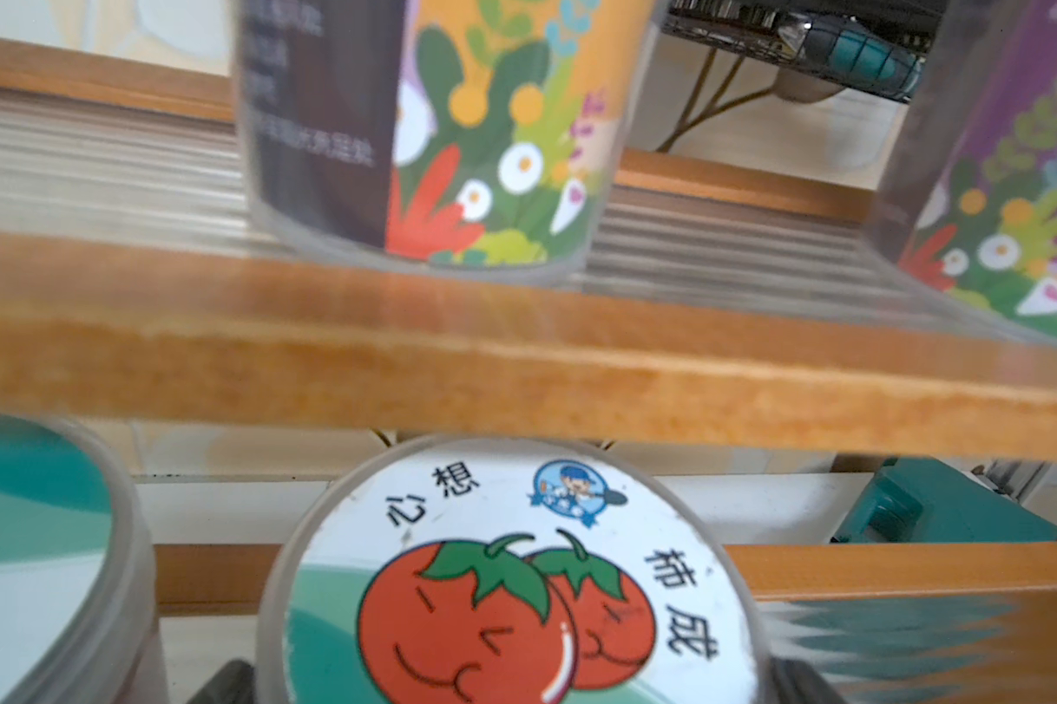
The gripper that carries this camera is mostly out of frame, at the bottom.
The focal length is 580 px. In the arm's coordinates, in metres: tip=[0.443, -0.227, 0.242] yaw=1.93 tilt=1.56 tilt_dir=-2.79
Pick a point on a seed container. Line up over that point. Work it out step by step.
Seed container: at (516, 635)
Where the gripper would land: (518, 690)
Error right in the image: about -0.003 m
Error up in the image: about -0.002 m
Image right, in the arm's axes = (cos(yaw), sin(yaw)) = (cos(1.93), sin(1.93)) = (-0.352, 0.936)
Image up, in the arm's axes = (-sin(yaw), cos(yaw)) = (-0.936, -0.352)
Move = error right * image right + error up * image up = -0.003 * (-0.352, 0.936) + (-0.002) * (-0.936, -0.352) = (0.003, -0.002) m
Goal = tip + move = (0.443, -0.227) + (0.003, -0.002) = (0.446, -0.229) m
Distance to move = sqrt(0.003^2 + (-0.002)^2) = 0.004 m
Lined up already (within 0.02 m)? 0.004 < 0.02, so yes
